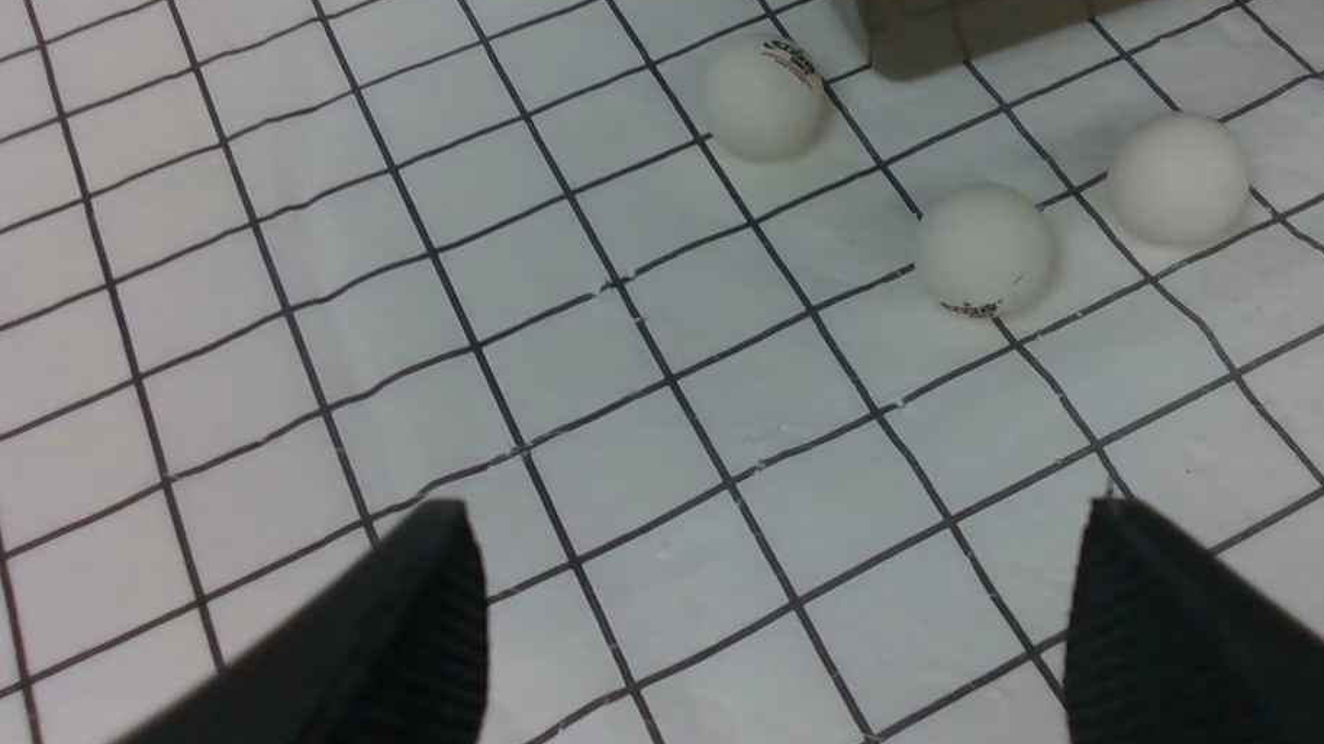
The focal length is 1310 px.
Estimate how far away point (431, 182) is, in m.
0.439
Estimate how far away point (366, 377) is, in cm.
40.0
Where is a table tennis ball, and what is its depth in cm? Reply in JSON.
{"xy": [983, 238], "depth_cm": 37.6}
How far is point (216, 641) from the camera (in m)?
0.357
